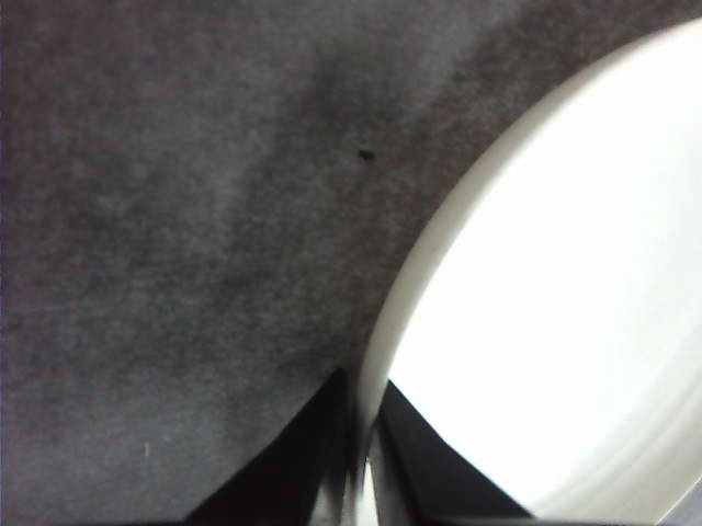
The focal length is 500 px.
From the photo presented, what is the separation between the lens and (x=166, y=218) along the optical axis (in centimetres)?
9.3

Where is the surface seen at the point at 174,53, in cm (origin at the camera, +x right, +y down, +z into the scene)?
(-3.1, -3.5, 8.3)

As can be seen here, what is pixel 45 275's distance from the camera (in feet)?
0.288

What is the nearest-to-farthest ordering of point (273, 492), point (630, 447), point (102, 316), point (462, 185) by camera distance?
1. point (273, 492)
2. point (102, 316)
3. point (462, 185)
4. point (630, 447)

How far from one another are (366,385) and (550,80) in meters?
0.085

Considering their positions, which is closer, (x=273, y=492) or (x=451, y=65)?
(x=273, y=492)

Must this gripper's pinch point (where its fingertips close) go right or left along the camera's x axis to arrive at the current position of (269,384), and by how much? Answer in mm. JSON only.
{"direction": "left", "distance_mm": 23}

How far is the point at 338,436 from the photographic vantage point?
3.74 inches

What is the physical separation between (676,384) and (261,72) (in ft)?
0.672

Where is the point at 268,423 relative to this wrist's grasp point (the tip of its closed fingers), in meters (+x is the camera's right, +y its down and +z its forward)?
(-0.024, 0.010, 0.001)

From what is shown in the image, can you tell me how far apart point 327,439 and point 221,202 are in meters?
0.049

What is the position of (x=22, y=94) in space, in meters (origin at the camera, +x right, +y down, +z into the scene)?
(-0.052, -0.026, 0.076)

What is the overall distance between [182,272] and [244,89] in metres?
0.037

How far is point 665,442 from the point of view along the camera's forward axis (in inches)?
8.11

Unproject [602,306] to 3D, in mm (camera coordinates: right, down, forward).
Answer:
(82, 14, 168)

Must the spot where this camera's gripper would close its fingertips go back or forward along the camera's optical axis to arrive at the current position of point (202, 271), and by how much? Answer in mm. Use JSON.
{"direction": "back", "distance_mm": 22}

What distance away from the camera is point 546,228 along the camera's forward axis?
0.459 ft

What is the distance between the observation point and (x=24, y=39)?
74 millimetres

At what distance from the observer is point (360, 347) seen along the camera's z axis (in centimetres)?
12.8

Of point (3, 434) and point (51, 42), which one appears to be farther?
point (3, 434)

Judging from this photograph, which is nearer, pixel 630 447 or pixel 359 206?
pixel 359 206

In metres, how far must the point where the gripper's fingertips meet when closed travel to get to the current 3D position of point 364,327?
0.014

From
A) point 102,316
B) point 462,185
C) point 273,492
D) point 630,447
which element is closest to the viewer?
point 273,492

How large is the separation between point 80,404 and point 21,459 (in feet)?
0.052

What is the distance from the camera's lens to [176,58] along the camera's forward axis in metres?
0.084

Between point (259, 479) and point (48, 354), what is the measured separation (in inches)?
1.92

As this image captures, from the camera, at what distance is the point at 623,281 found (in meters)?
0.168
